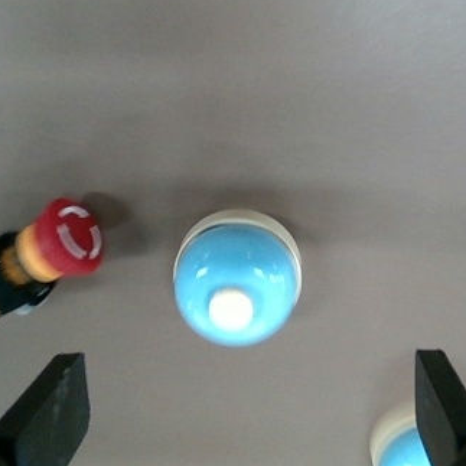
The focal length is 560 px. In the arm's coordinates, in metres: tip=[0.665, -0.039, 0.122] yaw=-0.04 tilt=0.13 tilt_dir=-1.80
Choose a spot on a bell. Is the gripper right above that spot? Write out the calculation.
Bell: at (234, 279)
Going straight down, the gripper lands at: (268, 223)
Offset right in the image ≈ -0.015 m
Offset up in the image ≈ -0.018 m
Image right, in the arm's axes = (cos(yaw), sin(yaw)) = (cos(-0.04), sin(-0.04)) = (0.999, -0.040)
Image up, in the arm's axes = (-sin(yaw), cos(yaw)) = (0.040, 0.999)
Move = offset right · image right + offset up · image up = -0.015 · (0.999, -0.040) + (-0.018) · (0.040, 0.999) = (-0.016, -0.017) m
New position = tip + move = (0.665, -0.039) + (-0.016, -0.017) = (0.649, -0.056) m
Length of the move = √((-0.016)² + (-0.017)²) = 0.023 m
Lined up (within 0.02 m)? 0.023 ≥ 0.02, so no
